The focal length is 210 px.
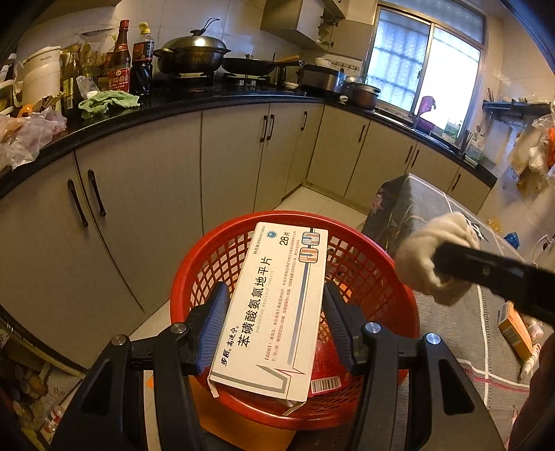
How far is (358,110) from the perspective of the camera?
4.147ft

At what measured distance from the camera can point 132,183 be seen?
453 mm

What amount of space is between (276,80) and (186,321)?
1758 mm

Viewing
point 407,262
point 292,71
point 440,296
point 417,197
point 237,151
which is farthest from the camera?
point 292,71

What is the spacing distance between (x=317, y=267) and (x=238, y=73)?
1.193 m

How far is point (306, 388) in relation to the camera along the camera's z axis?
0.260 feet

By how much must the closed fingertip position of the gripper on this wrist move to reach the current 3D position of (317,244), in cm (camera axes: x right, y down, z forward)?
(2.7, -2.6, 0.5)

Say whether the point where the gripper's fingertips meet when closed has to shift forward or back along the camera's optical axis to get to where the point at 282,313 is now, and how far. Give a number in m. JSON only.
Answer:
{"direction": "back", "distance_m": 0.024}

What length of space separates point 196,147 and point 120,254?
0.403 metres

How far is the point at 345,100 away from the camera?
5.165ft

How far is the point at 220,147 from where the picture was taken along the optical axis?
70.3 centimetres

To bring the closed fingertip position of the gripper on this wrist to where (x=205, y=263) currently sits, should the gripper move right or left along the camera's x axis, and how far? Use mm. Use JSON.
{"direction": "left", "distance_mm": 65}

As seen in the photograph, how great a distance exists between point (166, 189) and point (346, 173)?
134.9cm

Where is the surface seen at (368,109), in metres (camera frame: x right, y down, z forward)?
(0.799, -1.041, 1.494)

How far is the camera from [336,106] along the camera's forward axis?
131.8cm

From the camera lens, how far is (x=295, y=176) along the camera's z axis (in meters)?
1.519

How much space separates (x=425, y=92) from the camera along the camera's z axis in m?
1.288

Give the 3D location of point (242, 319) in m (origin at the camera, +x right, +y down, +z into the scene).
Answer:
(-0.018, 0.047, 0.106)

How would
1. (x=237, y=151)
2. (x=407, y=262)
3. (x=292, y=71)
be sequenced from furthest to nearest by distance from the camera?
(x=292, y=71)
(x=237, y=151)
(x=407, y=262)

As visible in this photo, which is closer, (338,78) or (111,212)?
(111,212)

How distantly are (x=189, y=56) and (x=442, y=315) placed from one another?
0.984m

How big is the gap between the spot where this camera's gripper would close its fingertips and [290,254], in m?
0.022

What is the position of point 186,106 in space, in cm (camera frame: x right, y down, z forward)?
(-24.7, -34.4, 48.0)

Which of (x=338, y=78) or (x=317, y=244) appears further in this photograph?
(x=338, y=78)

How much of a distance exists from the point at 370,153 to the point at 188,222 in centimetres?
129.9

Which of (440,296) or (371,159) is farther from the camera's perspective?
(371,159)

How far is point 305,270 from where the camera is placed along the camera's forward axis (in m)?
0.123
